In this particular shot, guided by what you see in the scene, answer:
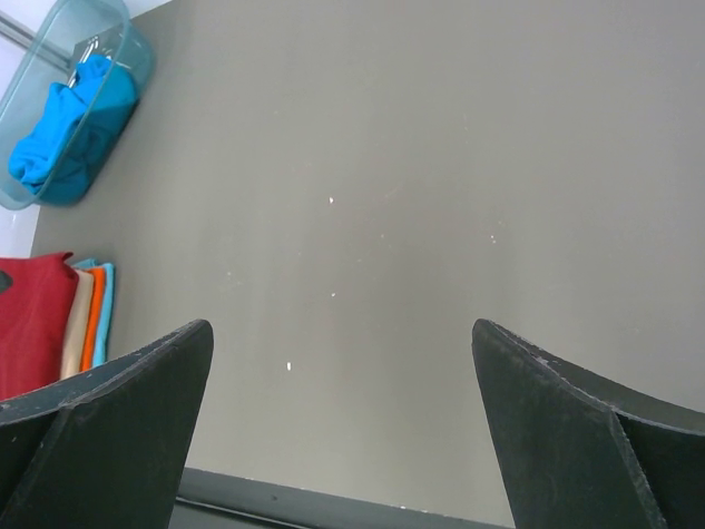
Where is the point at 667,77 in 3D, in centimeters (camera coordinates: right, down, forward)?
(26.6, -15.8, 36.6)

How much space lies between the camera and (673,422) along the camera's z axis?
0.222 ft

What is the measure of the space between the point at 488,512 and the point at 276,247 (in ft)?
1.104

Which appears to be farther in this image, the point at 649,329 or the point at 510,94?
the point at 510,94

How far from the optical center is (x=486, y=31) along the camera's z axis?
450mm

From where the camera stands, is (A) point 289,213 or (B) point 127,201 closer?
(A) point 289,213

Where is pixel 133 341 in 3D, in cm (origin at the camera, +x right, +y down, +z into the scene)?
(-29.3, 10.3, 57.8)

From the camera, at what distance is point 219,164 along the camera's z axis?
0.580 m

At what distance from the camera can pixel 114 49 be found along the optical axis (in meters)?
0.735

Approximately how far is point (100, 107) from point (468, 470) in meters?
0.685

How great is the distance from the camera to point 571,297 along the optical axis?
36.0cm

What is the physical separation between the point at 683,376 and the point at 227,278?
453mm

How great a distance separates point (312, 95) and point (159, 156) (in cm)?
26.2

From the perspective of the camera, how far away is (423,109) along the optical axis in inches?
18.17

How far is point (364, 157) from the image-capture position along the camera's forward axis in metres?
0.481

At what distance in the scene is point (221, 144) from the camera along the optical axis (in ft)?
1.928
